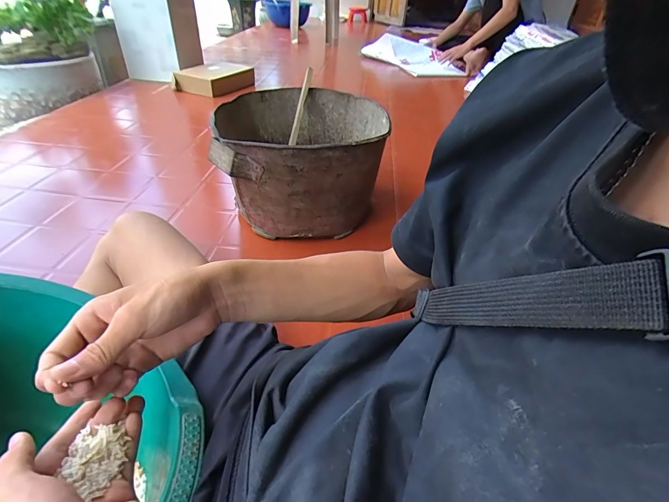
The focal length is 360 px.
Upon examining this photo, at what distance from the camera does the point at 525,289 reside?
161 mm

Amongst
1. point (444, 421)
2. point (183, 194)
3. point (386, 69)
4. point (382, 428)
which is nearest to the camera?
point (444, 421)

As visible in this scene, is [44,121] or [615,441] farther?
[44,121]

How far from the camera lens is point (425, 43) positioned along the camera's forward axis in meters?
2.340

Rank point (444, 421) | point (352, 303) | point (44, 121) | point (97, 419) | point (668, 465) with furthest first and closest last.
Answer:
1. point (44, 121)
2. point (352, 303)
3. point (97, 419)
4. point (444, 421)
5. point (668, 465)

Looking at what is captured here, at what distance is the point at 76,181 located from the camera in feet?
3.039

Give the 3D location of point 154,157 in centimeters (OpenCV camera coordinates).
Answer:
(-51.0, -26.4, 101.9)

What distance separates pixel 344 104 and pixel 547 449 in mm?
848

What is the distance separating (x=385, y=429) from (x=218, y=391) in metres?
0.182

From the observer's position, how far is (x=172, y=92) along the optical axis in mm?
1533

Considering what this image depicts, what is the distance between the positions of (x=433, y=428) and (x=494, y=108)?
19.5 cm

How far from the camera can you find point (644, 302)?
116mm

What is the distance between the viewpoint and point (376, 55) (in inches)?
91.82

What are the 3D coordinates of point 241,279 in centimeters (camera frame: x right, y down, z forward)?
(-8.5, 2.6, 32.9)

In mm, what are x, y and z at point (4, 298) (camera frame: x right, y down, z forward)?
(-319, 46, 347)

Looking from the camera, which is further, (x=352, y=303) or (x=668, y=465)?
(x=352, y=303)

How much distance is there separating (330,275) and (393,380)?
163mm

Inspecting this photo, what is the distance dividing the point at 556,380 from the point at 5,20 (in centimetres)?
186.0

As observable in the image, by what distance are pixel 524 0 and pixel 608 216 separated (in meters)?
2.407

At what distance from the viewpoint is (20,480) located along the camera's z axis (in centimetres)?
20.4

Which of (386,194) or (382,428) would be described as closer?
(382,428)

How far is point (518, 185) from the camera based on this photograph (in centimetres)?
19.9

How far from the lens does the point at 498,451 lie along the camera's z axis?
0.522 feet
